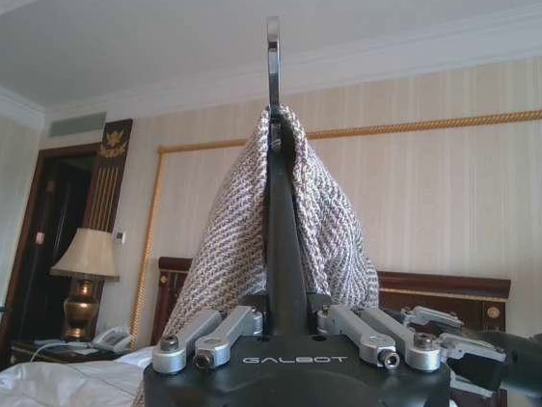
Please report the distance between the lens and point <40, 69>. 113.8 in
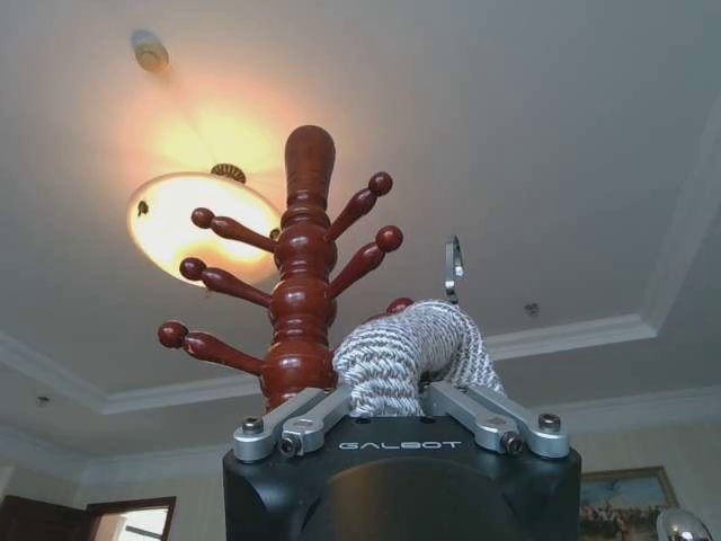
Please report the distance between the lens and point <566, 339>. 104.8 in
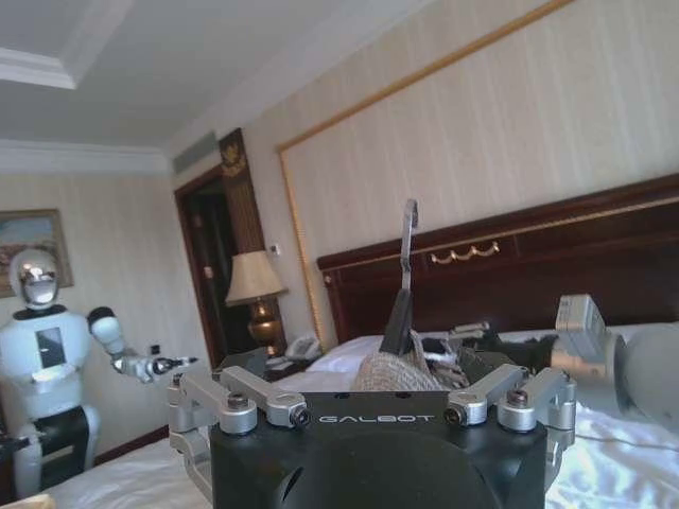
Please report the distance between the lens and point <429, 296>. 86.2 in
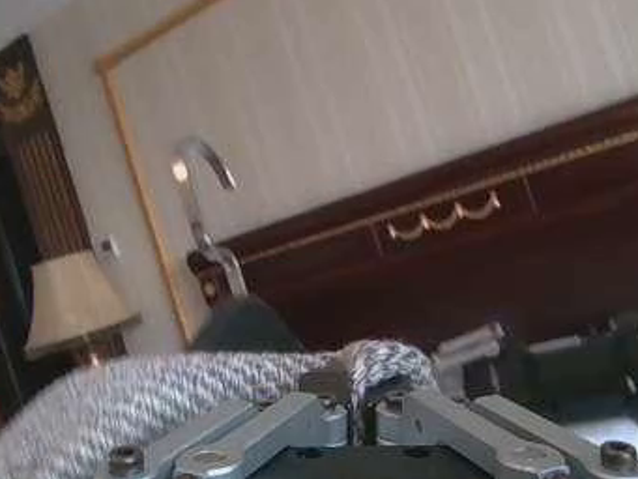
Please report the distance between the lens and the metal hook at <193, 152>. 102.5 in
